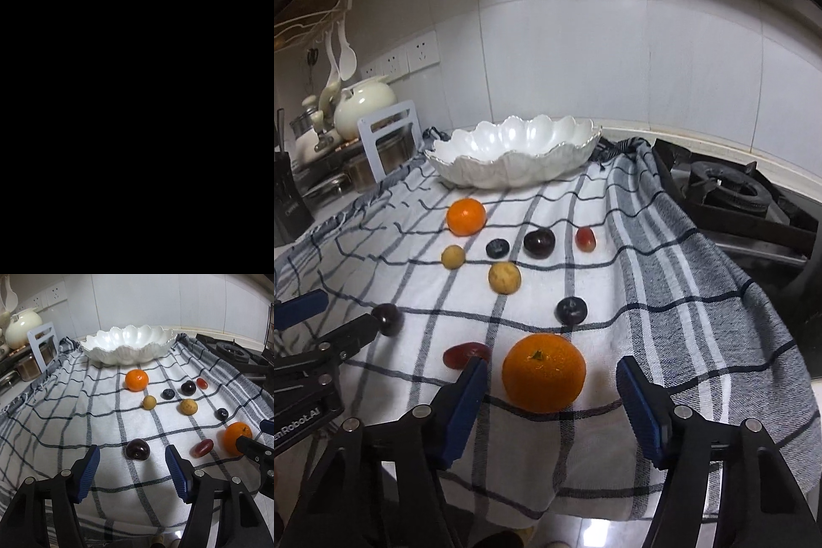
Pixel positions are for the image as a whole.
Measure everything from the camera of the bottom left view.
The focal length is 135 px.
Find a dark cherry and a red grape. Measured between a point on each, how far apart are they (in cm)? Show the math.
Dark cherry: pixel (137, 449), depth ≈ 15.0 cm
Red grape: pixel (202, 448), depth ≈ 14.5 cm
Difference across the image ≈ 8.0 cm
Depth difference = 15.0 − 14.5 = 0.5 cm
Straight-line distance = √(difference across the image² + depth difference²) = √(8.0² + 0.5²) = 8.0 cm
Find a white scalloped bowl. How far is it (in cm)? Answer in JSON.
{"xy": [127, 346], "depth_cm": 24.9}
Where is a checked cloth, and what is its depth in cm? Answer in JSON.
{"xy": [51, 430], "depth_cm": 20.6}
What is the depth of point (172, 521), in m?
0.101
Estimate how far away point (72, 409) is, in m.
0.237
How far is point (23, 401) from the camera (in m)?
0.278
